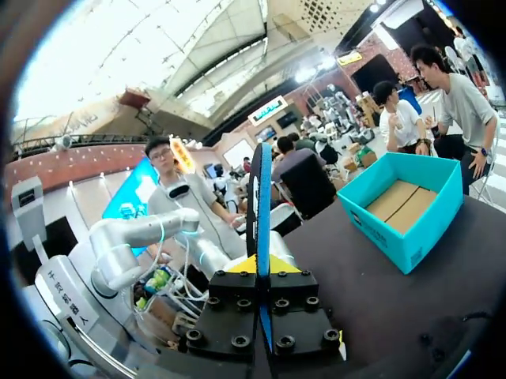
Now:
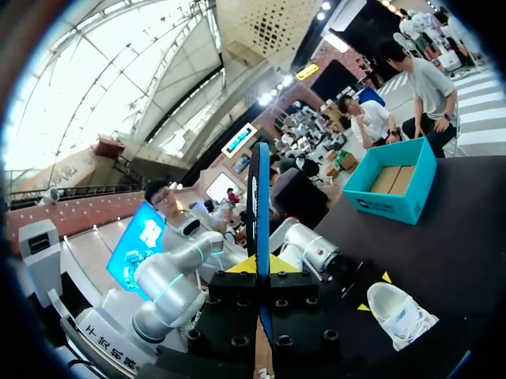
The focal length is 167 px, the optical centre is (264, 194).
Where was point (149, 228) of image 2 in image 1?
[145, 184]
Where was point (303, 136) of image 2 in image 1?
[332, 122]
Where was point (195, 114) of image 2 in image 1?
[230, 77]
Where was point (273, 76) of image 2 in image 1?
[316, 55]
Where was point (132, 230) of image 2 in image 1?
[129, 184]
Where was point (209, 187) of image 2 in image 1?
[227, 151]
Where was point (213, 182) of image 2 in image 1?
[233, 147]
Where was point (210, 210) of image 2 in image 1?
[219, 175]
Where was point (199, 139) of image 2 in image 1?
[229, 102]
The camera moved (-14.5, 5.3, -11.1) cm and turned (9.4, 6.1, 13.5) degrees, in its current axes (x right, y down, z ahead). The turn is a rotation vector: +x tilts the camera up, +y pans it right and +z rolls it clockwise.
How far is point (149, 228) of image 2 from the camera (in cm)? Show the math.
In image 1: (145, 184)
Lens distortion: too large to triangulate
Depth ≈ 121.6 cm
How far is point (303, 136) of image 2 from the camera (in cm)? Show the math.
In image 1: (332, 122)
Lens distortion: too large to triangulate
Depth ≈ 481.6 cm
